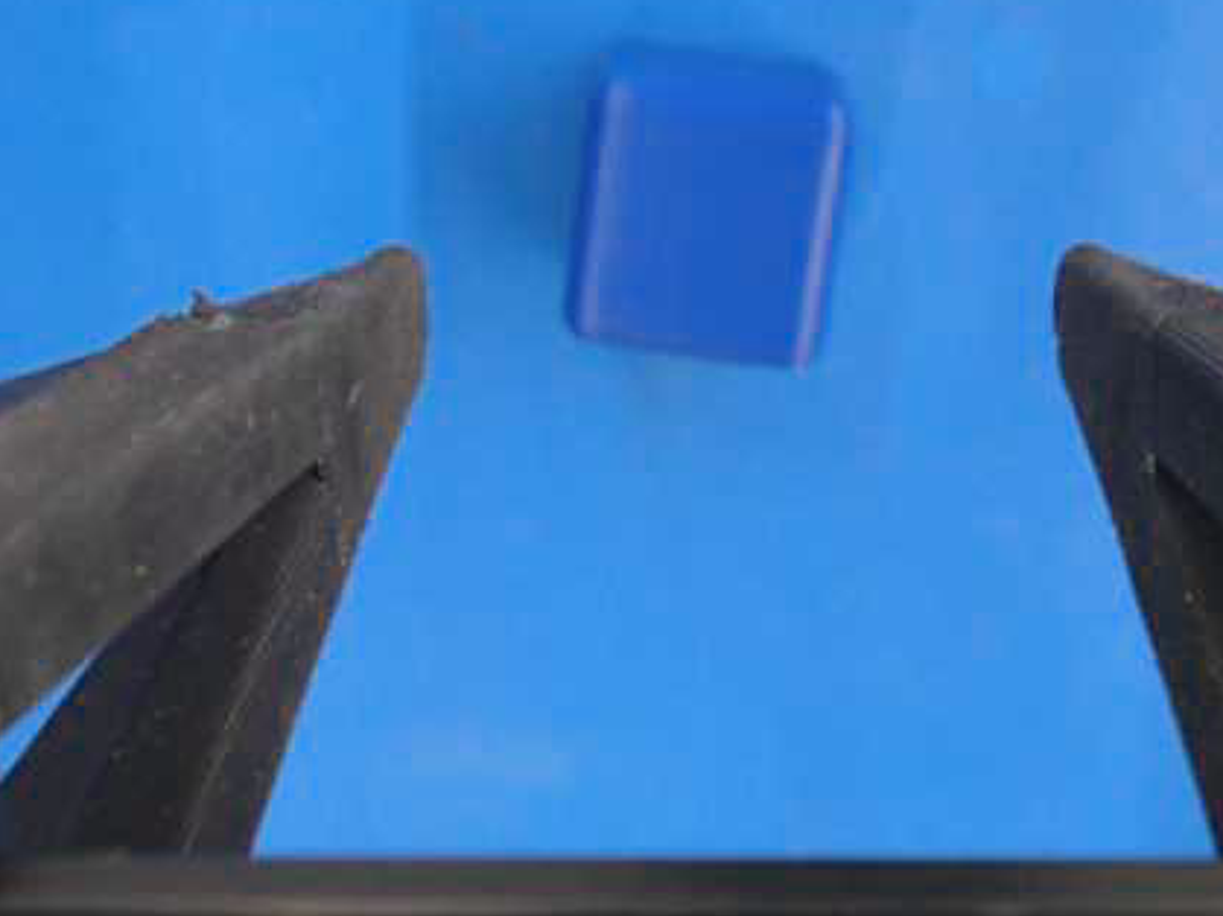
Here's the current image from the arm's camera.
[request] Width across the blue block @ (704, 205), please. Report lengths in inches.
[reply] About 1.5 inches, judging by the image.
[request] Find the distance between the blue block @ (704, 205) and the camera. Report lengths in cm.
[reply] The blue block @ (704, 205) sits about 27.6 centimeters away.
